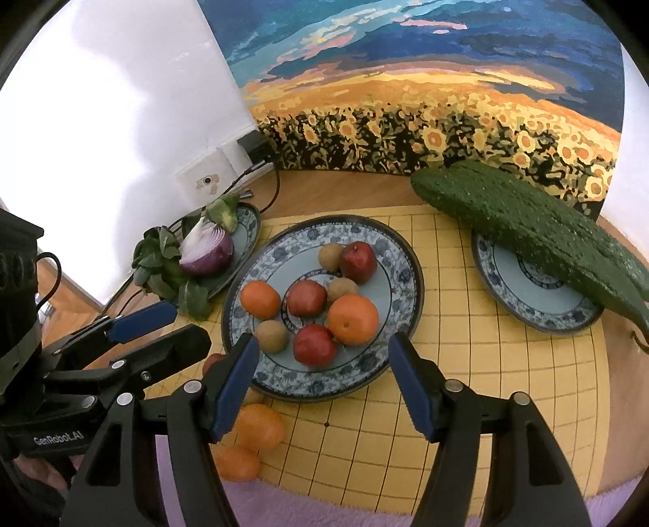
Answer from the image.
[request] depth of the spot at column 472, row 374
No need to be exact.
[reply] Around 5 inches.
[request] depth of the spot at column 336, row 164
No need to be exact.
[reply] Around 13 inches.
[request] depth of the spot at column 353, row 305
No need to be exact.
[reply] Around 6 inches.
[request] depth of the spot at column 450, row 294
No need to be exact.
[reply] Around 7 inches.
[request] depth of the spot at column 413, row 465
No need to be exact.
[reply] Around 5 inches.
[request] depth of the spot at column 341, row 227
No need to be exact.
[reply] Around 10 inches.
